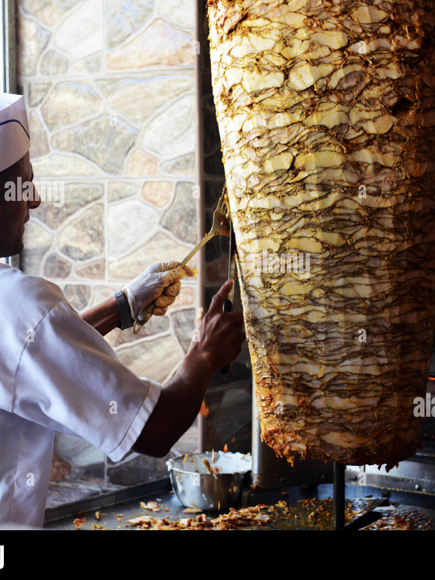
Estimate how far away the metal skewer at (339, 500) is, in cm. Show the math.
Edges: (339, 463), (338, 529)
Physical size ≈ 15.9 cm
Size in pixels = √((339 - 338)² + (529 - 463)²) = 66 px
Focal length ≈ 680 px
Distance = focal length · physical size / size in pixels = 680 · 15.9 / 66 = 163.8 cm
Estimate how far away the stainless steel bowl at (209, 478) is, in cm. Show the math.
Edges: (166, 465), (251, 465)
Physical size ≈ 25.5 cm
Size in pixels = 251 - 166 = 85 px
Distance = focal length · physical size / size in pixels = 680 · 25.5 / 85 = 204.0 cm
